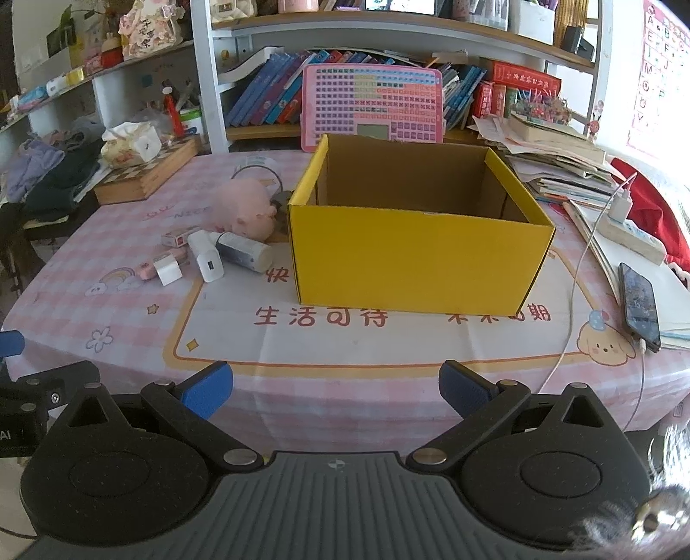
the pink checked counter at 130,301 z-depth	0.345 meters
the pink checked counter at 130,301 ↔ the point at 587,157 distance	0.849 meters
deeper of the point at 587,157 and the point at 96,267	the point at 587,157
